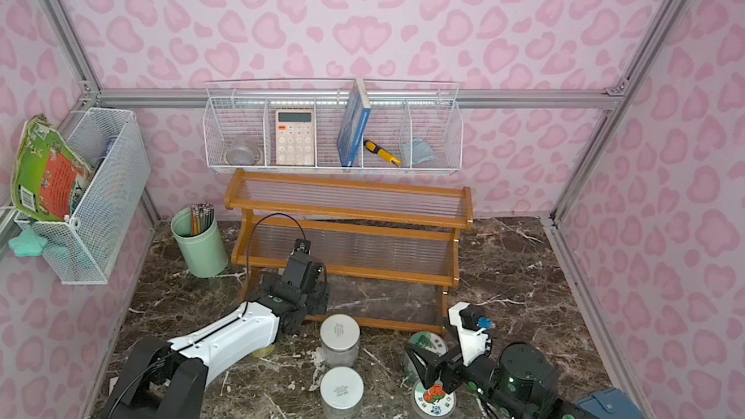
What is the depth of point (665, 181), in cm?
88.7
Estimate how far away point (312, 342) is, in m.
0.979
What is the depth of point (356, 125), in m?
0.881
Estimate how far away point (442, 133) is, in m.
1.026
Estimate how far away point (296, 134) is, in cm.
96.2
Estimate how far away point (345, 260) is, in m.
1.160
